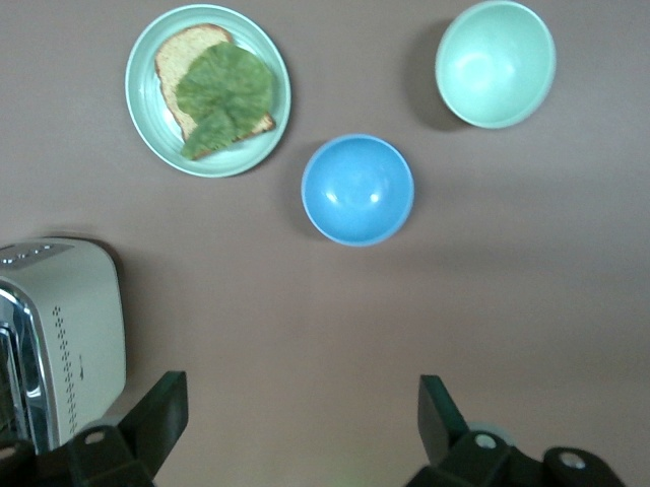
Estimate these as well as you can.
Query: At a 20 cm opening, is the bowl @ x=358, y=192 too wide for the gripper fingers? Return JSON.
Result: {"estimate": false}
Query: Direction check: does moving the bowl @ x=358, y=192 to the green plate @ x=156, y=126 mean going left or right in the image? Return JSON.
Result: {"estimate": "left"}
